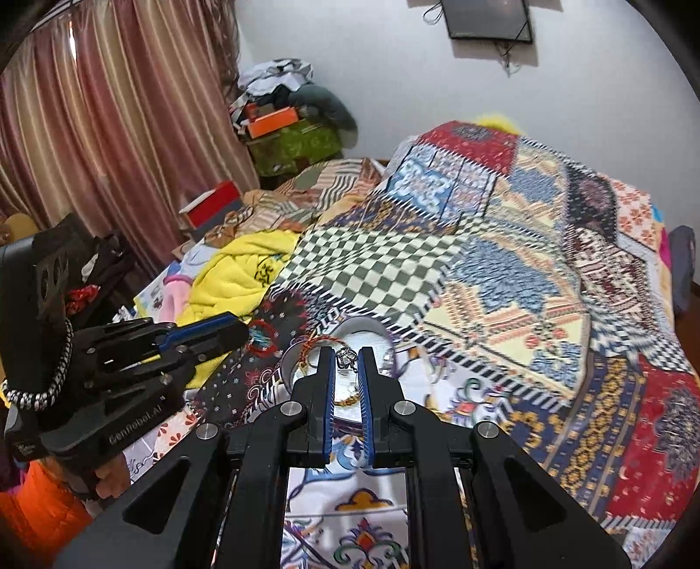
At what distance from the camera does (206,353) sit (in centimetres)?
14.1

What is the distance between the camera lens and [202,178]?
152.8 centimetres

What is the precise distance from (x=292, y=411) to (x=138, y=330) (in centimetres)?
13.9

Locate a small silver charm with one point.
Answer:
(347, 357)

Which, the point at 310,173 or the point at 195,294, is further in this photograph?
the point at 310,173

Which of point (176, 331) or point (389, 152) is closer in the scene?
point (176, 331)

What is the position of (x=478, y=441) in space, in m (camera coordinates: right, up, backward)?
(0.038, -0.042, -0.059)

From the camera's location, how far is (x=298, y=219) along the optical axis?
0.829m

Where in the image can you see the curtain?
[88,131]

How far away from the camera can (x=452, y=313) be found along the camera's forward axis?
24.5cm

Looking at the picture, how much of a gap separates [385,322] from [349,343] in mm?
49

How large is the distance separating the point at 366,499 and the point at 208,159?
1.887 metres

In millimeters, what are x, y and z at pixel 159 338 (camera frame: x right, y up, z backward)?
(-118, -32, -144)

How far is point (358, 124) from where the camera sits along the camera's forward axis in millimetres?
1489

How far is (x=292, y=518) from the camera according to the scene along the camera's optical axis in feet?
0.495

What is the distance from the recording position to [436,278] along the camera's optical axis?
0.894 ft

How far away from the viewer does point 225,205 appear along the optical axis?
1111mm

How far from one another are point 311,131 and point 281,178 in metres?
0.360

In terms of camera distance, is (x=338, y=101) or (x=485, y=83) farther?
(x=338, y=101)
